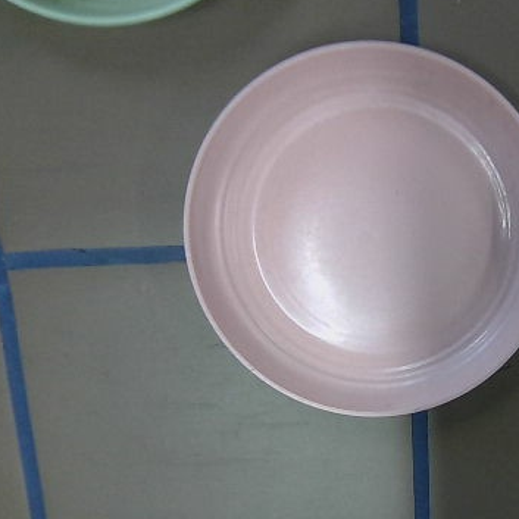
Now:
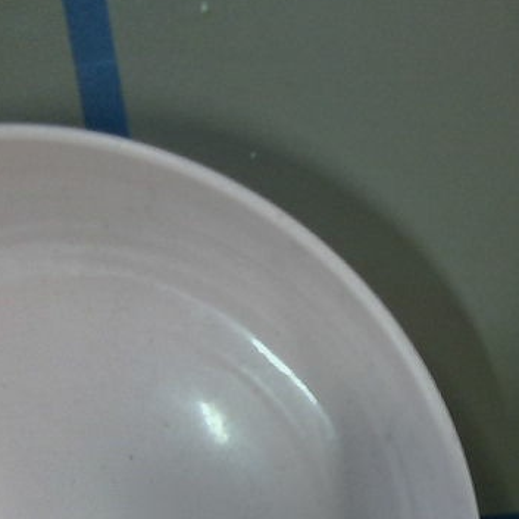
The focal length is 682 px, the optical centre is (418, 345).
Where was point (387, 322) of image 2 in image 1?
out of view
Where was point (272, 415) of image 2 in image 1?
[466, 178]
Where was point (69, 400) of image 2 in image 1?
[377, 165]
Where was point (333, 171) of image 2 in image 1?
[504, 69]
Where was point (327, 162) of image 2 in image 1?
[502, 65]
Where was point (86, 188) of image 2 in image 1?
[407, 67]
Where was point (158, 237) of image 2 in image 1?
[430, 92]
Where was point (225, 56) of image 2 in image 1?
[464, 15]
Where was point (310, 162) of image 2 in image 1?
[495, 64]
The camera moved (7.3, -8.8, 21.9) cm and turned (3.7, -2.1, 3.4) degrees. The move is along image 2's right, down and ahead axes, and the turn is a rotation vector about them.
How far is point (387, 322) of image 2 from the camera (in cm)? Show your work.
In image 1: out of view, so can't triangulate
Estimated depth ≈ 14.9 cm
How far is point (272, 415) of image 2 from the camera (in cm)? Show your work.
In image 1: (466, 178)
Lens distortion: small
Corrected for the turn = (466, 178) rotated by (-3.7, 2.1, -3.4) degrees = (482, 220)
Shift in x = 482 - 272 = 210 px
Pixels from centre = 482 - 418 = 64 px
Depth = (focal length · move right - pixels from centre · move ahead) / shift = (682 · 7.3 - 64 · 21.9) / 210 = (4978.6 - 1401.6) / 210 = 3577 / 210 = 17.0 cm
